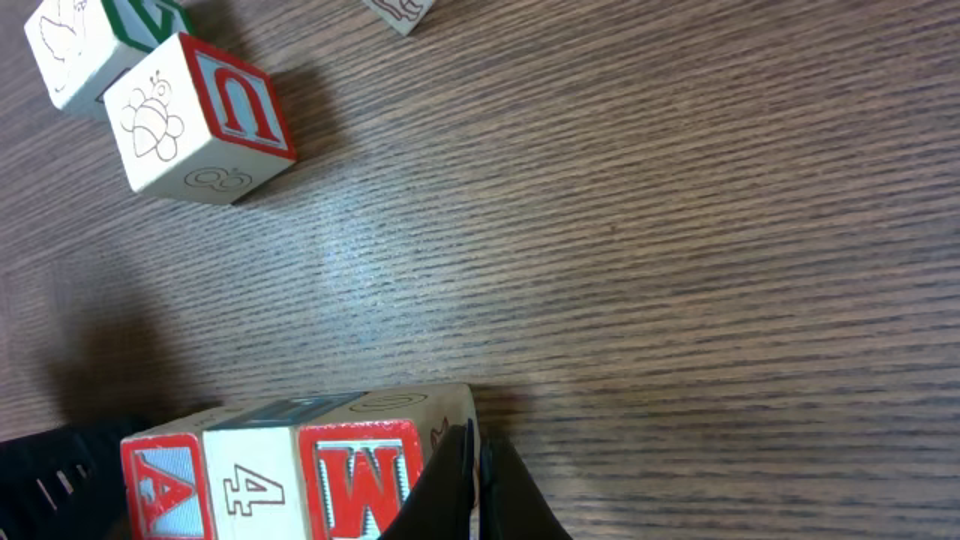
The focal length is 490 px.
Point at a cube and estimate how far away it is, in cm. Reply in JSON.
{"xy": [204, 144], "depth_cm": 11.4}
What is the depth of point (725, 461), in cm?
10.3
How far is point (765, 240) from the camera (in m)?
0.099
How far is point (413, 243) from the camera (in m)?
0.128
